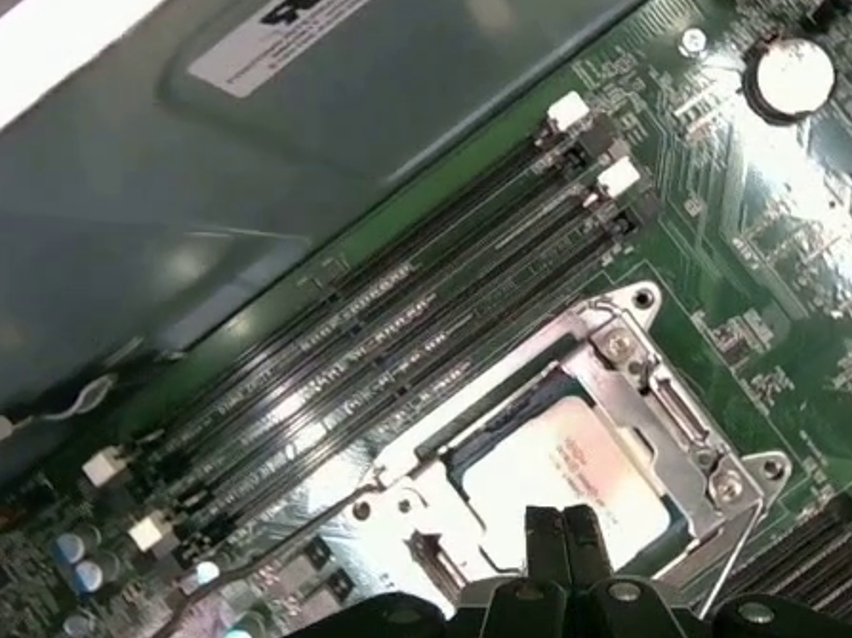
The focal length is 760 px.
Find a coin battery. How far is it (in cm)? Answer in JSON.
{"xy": [791, 73], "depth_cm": 19.5}
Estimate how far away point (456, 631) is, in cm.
10.0
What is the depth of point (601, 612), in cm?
10.0
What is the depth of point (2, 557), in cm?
20.6
